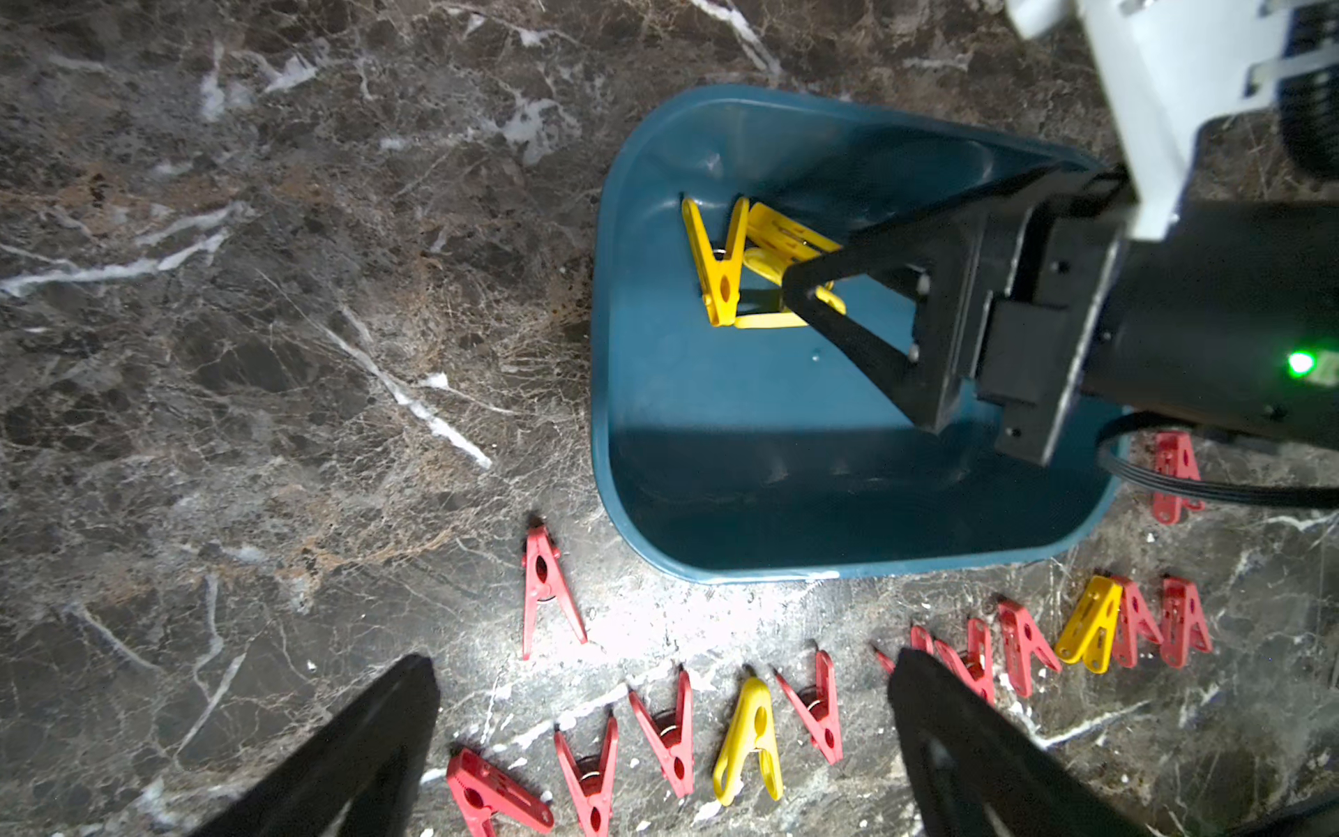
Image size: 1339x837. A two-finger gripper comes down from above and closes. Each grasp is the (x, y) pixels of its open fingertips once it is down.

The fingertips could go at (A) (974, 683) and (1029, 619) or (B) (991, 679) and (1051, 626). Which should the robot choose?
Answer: B

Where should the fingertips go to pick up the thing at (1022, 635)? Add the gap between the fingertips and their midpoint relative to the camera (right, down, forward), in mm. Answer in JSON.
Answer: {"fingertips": [[991, 663], [1043, 618]], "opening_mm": 45, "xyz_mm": [224, 136, 292]}

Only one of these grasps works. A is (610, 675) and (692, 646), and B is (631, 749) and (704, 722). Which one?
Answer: B

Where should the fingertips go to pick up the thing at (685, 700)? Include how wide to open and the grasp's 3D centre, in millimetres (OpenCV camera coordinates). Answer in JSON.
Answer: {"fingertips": [[629, 749], [708, 714]], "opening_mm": 43, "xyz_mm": [6, 156, 240]}

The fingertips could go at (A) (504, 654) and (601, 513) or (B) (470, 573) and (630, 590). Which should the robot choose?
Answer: B

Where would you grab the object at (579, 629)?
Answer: [[509, 595], [588, 581]]

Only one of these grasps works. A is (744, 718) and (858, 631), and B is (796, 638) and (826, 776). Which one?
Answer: B

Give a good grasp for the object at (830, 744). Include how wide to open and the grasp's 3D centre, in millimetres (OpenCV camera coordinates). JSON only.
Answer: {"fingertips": [[783, 725], [840, 695]], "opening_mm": 36, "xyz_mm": [85, 157, 259]}

